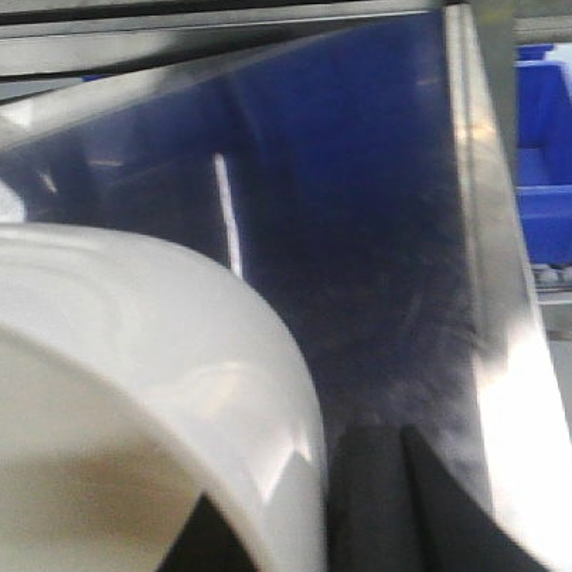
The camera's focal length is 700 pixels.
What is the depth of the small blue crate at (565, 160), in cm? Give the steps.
Actual size: about 36.0 cm
Opposite edges: (564, 65), (567, 262)
Size in pixels = sqrt((567 - 564)^2 + (262 - 65)^2) = 197 px
Depth = focal length * actual size / size in pixels = 700 * 36.0 / 197 = 127.9 cm
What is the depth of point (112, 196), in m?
0.56
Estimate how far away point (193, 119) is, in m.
0.60
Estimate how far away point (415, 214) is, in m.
0.46
